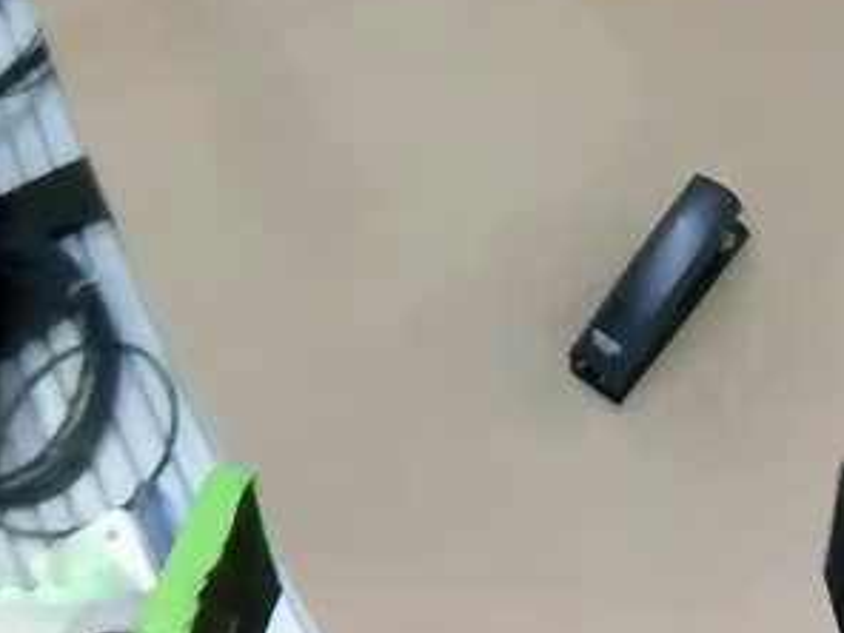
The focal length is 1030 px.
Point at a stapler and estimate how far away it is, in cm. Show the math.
Location: (657, 286)
Edge pixels: (588, 382), (732, 191)
Apparent size = sqrt((732 - 588)^2 + (382 - 191)^2) = 239 px
Real size: about 11.8 cm
Depth = focal length * real size / apparent size = 1030 * 11.8 / 239 = 50.9 cm
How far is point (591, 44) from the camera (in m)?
0.63
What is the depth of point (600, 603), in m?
0.47
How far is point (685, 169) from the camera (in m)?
0.58
